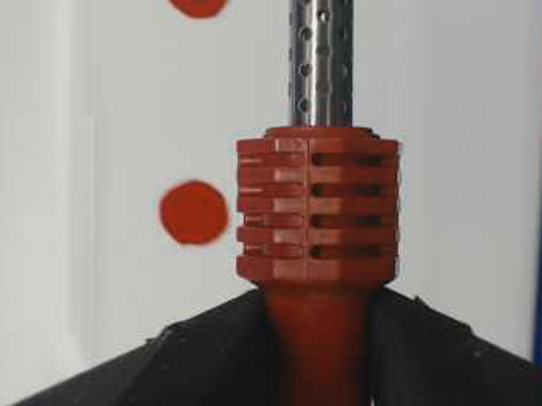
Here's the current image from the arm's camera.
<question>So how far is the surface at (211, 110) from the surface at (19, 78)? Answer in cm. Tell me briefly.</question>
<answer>Looks like 5.3 centimetres.</answer>
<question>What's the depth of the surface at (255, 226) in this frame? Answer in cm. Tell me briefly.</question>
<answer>Roughly 15.4 centimetres.</answer>
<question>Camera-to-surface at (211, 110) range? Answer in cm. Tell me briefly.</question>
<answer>It's about 29.6 centimetres away.</answer>
